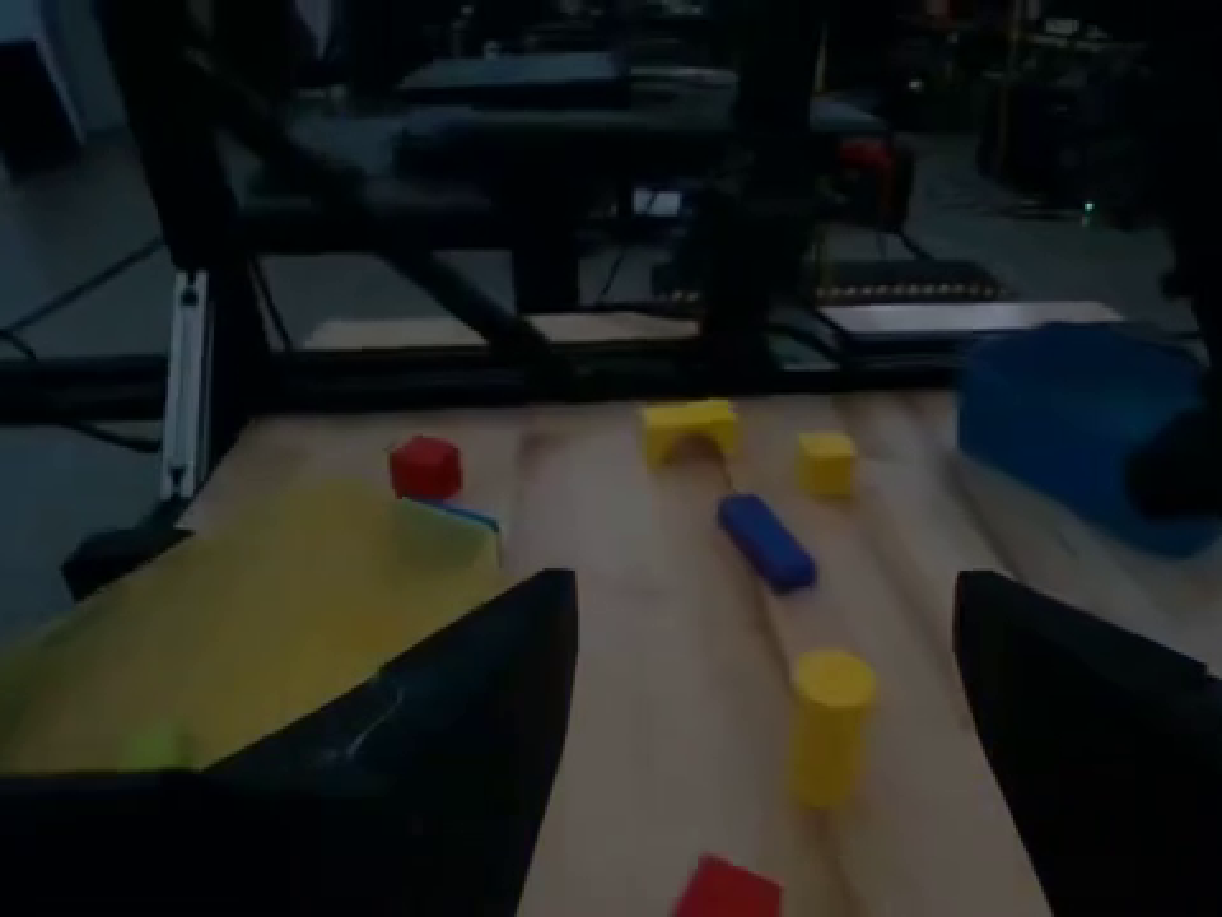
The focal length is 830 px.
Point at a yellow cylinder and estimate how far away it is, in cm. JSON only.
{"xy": [833, 722], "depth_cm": 29.9}
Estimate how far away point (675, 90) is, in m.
0.996
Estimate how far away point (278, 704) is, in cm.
36.2
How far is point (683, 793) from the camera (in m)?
0.330
